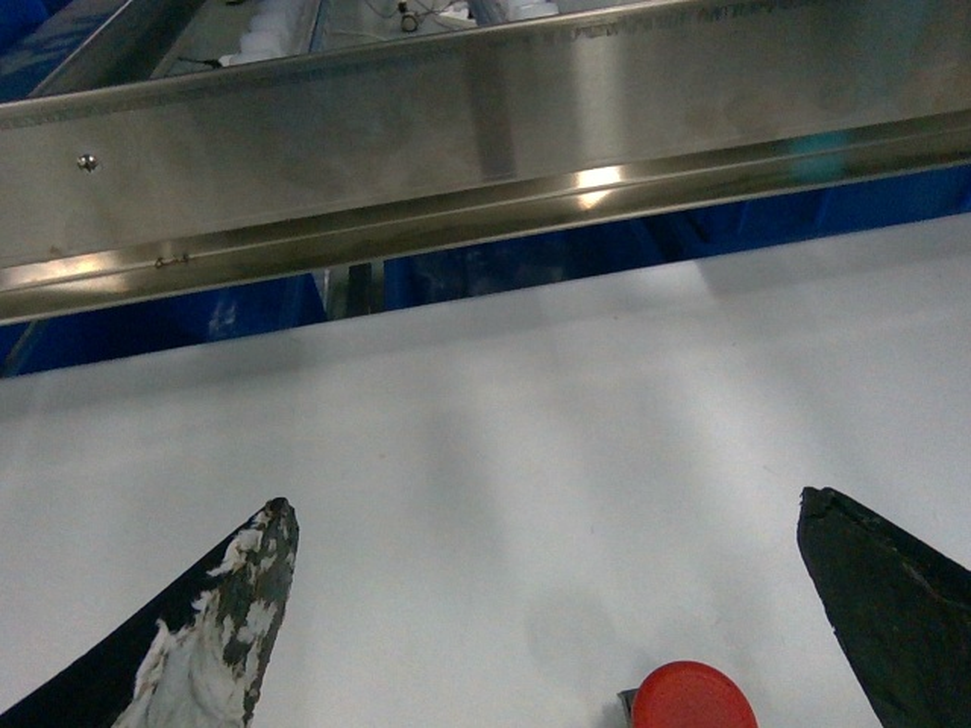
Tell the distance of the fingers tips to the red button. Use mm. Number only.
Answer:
126
